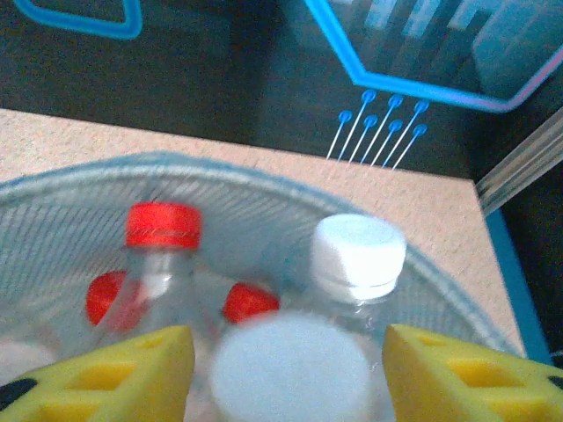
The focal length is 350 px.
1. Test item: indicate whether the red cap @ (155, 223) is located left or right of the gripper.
Left for the red cap @ (155, 223).
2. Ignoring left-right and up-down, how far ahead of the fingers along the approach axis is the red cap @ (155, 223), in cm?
4.9 centimetres or so.
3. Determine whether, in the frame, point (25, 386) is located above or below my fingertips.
Point (25, 386) appears below the fingertips in the frame.
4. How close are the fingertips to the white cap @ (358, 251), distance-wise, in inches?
1.6 inches, roughly.
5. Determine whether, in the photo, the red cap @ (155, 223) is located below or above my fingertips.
In the photo, the red cap @ (155, 223) is above the fingertips.
